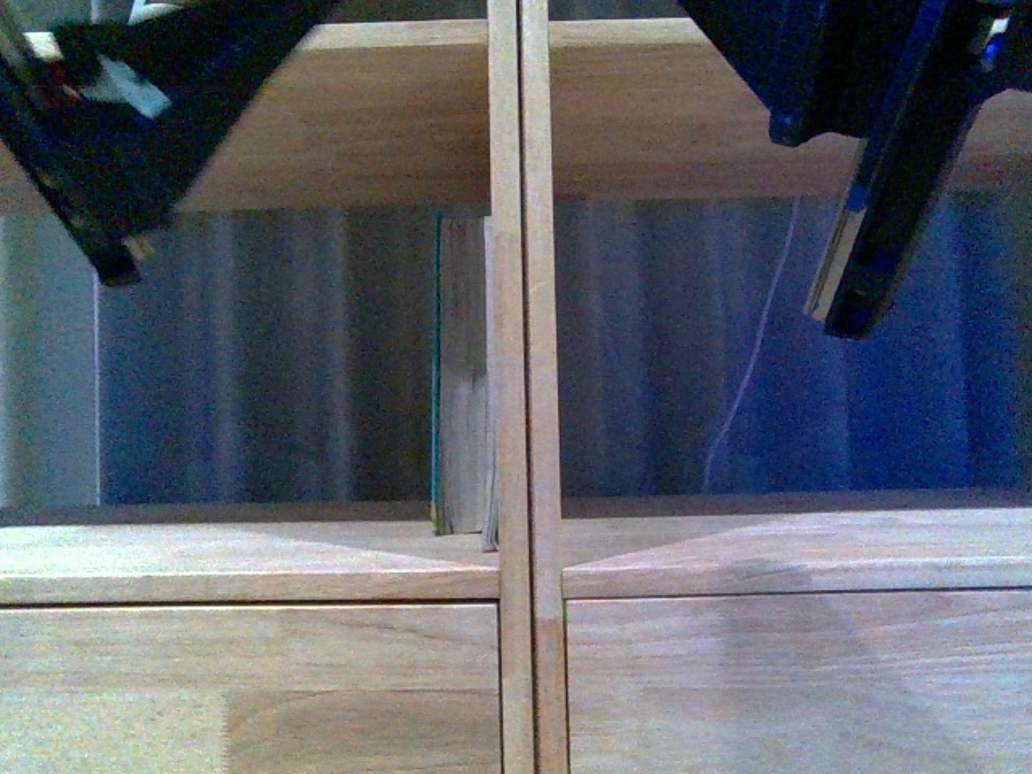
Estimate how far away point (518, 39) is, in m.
0.40
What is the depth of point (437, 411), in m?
0.49
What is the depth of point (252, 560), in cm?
40.8
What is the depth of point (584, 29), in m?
0.39
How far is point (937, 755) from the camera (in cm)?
38.3
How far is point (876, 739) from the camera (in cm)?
38.2
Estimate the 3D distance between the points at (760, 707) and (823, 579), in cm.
8.8
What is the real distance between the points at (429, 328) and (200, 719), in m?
0.30
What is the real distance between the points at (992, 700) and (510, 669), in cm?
29.4
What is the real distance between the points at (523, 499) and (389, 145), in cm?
35.3
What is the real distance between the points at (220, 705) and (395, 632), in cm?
11.5
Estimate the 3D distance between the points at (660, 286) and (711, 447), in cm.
20.1
